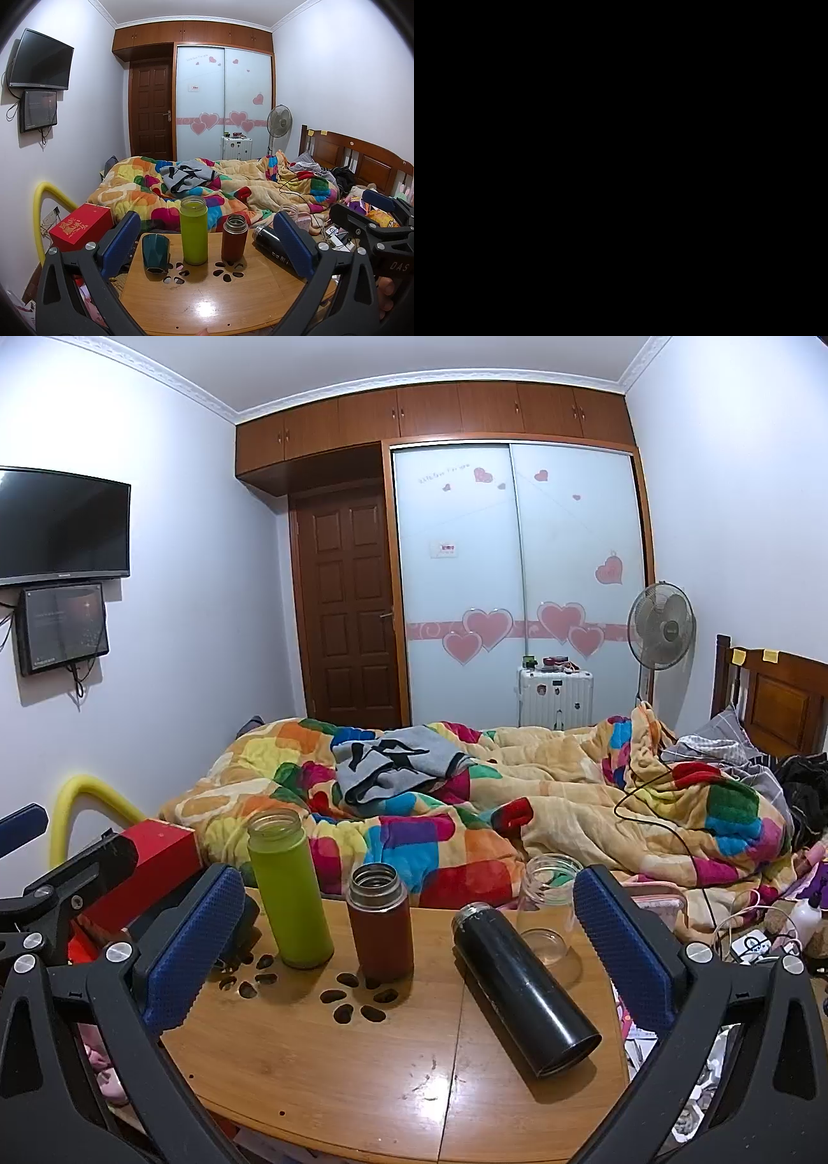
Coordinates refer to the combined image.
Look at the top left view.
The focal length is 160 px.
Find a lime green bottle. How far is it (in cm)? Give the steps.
Position in the image: (193, 230)
Endpoints: (180, 231), (207, 230)
Size in the image = sqrt((207 - 180)**2 + (231 - 230)**2) = 27 px
Actual size ~ 5.9 cm
Distance = focal length * actual size / size in the image = 160 * 5.9 / 27 = 35.0 cm
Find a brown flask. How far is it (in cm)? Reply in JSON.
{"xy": [233, 237], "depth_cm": 33.2}
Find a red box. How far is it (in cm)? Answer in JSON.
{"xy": [80, 227], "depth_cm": 39.8}
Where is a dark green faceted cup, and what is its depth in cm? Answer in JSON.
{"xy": [155, 253], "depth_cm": 31.6}
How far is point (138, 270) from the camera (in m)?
0.313
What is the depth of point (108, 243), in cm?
7.4
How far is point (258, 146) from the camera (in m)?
2.400
